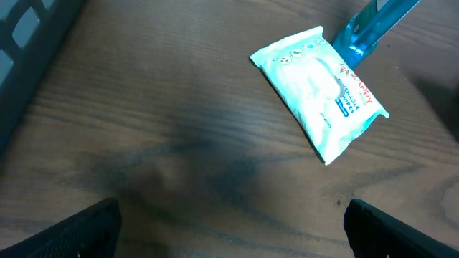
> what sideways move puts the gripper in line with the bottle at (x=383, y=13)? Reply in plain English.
I need to move sideways to line up with the bottle at (x=383, y=13), and the move is 14.1 centimetres right.
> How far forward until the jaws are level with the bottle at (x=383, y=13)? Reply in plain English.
Ignoring sideways offset, the bottle at (x=383, y=13) is ahead of the fingertips along the gripper's pointing direction by 16.8 centimetres.
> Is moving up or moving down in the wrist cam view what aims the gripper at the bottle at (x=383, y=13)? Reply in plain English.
Going by the hand-eye camera, the hand must shift toward the bottle at (x=383, y=13) up.
